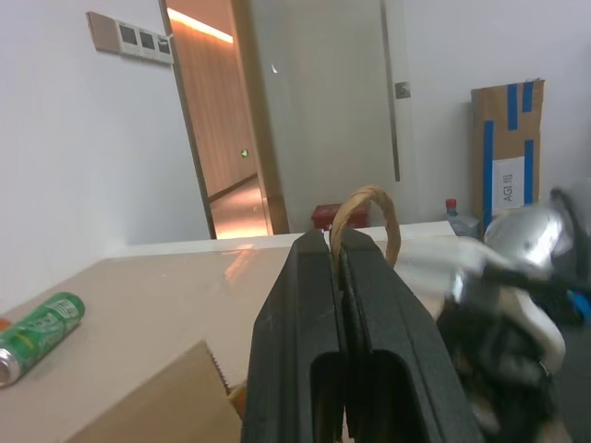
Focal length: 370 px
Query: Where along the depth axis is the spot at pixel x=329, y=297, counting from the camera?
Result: 65 mm, roughly.
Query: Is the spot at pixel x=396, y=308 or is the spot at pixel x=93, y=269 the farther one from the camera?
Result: It would be the spot at pixel x=93, y=269.
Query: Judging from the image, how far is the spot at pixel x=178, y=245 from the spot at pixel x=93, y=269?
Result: Around 191 mm, point to point.
